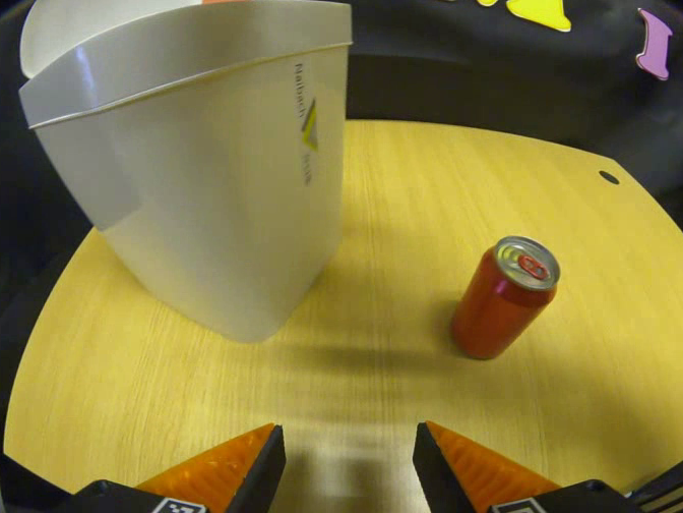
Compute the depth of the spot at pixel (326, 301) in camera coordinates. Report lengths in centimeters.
30
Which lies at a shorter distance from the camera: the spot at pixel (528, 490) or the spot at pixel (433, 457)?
spot at pixel (528, 490)
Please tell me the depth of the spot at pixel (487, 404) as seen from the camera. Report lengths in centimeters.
22
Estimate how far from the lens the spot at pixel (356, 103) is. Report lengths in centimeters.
56
